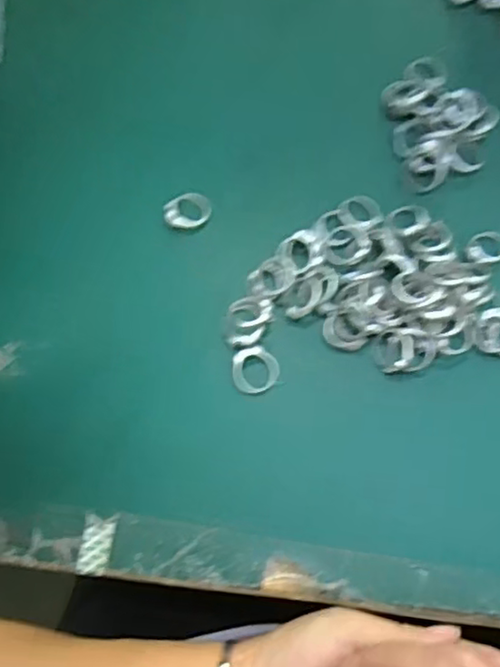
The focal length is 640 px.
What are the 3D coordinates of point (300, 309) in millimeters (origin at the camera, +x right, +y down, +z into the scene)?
(27, -9, 331)

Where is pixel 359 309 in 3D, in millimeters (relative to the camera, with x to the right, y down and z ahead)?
(55, -9, 321)

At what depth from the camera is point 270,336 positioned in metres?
0.332

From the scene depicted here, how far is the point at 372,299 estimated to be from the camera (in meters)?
0.324

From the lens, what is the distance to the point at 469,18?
1.322 feet

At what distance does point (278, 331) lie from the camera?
33.4cm

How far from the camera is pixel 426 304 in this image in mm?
321

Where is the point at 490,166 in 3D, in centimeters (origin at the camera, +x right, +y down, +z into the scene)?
(13.4, -8.9, 36.7)

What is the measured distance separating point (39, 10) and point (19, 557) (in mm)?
313

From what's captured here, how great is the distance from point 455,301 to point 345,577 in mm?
145

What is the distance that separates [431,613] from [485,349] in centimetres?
13.3

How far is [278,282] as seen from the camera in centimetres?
34.0

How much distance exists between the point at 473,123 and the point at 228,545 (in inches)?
10.19

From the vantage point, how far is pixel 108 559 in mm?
298

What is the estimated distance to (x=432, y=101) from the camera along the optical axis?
37.1 centimetres

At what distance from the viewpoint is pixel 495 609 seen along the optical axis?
0.278 metres
